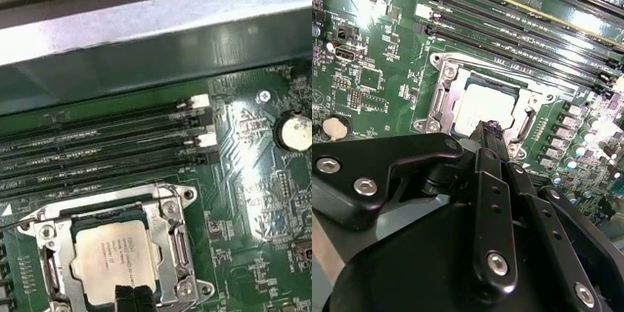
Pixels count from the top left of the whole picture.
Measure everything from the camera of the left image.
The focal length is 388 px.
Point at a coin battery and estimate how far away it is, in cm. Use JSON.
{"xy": [296, 131], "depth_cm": 21.4}
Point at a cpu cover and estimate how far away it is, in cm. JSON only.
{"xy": [177, 252], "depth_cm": 21.5}
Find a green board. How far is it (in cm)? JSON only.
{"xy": [268, 302], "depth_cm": 22.1}
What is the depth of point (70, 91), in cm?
18.6
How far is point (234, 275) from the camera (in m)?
0.22
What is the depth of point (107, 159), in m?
0.22
